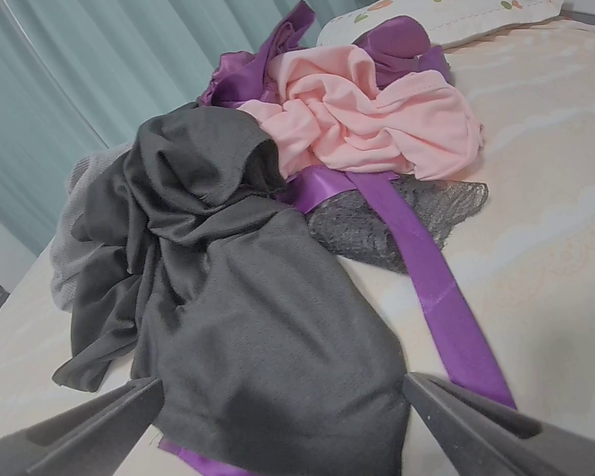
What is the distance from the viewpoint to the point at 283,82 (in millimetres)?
184

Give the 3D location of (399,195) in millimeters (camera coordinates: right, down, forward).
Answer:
(57, -24, 143)

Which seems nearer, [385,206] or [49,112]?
[385,206]

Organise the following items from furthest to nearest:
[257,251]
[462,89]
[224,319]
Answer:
[462,89] > [257,251] > [224,319]

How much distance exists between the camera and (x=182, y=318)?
14.2 centimetres

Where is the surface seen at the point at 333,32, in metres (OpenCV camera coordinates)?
(0.102, -0.531, 0.587)

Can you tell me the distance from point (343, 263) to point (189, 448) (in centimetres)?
11.8

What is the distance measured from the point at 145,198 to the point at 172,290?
8.0 centimetres

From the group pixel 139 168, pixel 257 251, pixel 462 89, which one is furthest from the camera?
pixel 462 89

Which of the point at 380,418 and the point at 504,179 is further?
the point at 504,179

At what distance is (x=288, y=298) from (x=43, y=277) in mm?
789

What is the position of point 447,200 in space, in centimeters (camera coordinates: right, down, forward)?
(8.2, -2.1, 13.4)

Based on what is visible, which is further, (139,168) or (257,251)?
(139,168)

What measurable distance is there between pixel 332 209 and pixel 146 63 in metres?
1.493

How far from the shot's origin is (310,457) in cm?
7.5

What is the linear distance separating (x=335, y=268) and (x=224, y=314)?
0.063 meters

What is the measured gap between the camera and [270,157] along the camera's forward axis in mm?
169

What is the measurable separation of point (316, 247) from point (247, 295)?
1.78 inches

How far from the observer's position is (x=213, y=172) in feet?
0.566

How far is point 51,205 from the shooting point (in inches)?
60.65

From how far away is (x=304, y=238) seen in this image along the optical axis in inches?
5.97

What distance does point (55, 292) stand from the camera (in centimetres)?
22.6

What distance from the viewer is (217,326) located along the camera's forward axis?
128 millimetres
